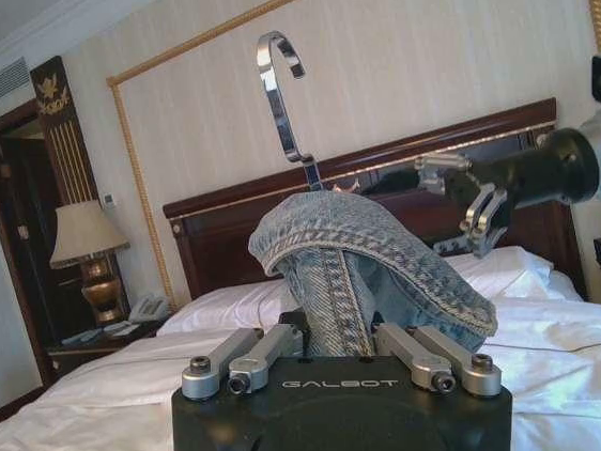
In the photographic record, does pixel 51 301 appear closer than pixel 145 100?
No

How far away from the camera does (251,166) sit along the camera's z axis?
2.18m

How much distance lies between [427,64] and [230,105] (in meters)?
0.99

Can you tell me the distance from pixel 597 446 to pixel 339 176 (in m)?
1.45

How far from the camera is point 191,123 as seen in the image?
228.7 centimetres

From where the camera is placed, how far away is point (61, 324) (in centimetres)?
343.1

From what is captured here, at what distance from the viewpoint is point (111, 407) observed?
1.26 meters

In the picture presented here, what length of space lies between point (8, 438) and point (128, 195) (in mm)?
1592

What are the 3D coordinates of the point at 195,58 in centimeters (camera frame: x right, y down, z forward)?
(-55.4, -88.1, 221.0)

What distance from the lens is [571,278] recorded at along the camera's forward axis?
1619mm

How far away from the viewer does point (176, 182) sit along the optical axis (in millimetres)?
2402

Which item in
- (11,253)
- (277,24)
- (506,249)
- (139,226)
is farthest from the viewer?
(11,253)

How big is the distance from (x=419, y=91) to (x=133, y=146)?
166.4 centimetres

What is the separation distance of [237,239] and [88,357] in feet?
3.19

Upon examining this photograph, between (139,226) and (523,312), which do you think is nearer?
(523,312)

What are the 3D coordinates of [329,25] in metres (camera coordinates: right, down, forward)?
(0.133, -0.908, 1.894)

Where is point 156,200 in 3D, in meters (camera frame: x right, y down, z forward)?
(-0.850, -0.149, 2.492)

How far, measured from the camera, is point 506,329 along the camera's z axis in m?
0.97

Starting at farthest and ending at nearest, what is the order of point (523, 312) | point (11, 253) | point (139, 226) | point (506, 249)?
point (11, 253), point (139, 226), point (506, 249), point (523, 312)

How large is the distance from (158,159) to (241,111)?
62.1 centimetres

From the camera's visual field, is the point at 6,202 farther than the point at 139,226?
Yes

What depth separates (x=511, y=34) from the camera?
161.0 centimetres

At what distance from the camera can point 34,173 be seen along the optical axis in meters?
3.41
